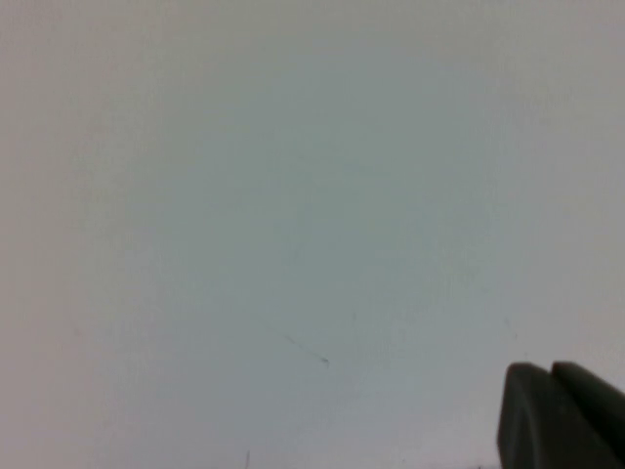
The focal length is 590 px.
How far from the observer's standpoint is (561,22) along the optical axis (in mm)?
325

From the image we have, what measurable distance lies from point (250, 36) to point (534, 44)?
0.511 feet

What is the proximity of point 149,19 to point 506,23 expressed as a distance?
19.4 centimetres

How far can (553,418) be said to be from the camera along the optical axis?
0.09m

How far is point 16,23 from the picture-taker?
319 mm

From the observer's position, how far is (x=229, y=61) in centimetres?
32.6

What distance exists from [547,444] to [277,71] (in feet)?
0.91

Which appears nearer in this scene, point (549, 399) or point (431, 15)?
point (549, 399)

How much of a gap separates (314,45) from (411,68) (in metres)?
0.06

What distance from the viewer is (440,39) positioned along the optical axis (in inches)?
12.81

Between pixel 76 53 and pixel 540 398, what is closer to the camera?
pixel 540 398

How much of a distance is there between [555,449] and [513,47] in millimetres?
291

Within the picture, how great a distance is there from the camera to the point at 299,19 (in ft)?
1.06

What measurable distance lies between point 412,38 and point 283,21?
0.233 ft

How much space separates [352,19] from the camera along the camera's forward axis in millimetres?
324

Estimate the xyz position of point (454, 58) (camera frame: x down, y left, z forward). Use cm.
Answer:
(-10.1, -8.2, 32.7)

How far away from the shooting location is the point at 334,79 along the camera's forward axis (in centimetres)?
32.8

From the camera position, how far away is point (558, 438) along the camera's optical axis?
8.4cm

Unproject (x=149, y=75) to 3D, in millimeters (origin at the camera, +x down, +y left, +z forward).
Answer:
(-91, 85, 326)

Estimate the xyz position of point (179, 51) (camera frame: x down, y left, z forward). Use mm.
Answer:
(-104, 68, 324)
